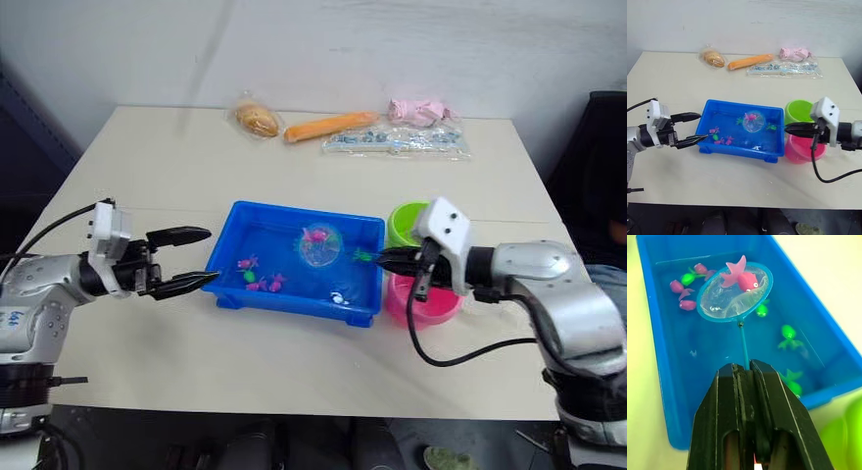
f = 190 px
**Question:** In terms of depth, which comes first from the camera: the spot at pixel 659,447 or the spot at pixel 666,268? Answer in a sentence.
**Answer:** Pretty sure it's the spot at pixel 659,447.

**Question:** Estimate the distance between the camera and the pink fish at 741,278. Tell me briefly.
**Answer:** 0.188 m.

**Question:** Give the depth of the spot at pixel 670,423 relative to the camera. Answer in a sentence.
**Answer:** The camera is 0.137 m from the spot at pixel 670,423.

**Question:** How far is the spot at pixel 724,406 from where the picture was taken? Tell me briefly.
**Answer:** About 0.061 m from the camera.

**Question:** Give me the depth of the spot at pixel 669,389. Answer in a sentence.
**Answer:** The spot at pixel 669,389 sits about 0.150 m away.

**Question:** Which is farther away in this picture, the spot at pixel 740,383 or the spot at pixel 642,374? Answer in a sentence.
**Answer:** The farther one is the spot at pixel 642,374.

